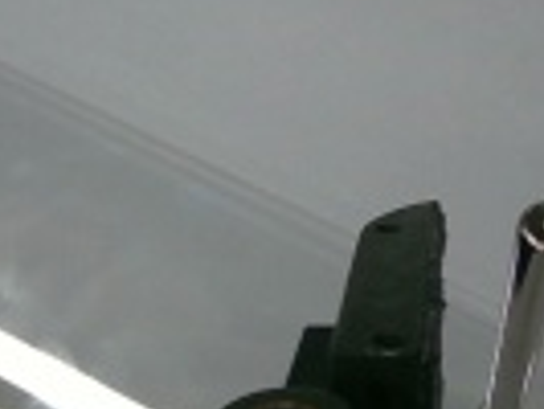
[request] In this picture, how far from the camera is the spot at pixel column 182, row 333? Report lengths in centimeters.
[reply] about 16.0 cm
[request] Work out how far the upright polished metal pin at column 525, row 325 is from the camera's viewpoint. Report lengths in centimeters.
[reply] about 9.3 cm
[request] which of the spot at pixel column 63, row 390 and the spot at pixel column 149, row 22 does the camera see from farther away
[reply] the spot at pixel column 149, row 22
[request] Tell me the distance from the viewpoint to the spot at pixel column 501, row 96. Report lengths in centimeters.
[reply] about 16.9 cm
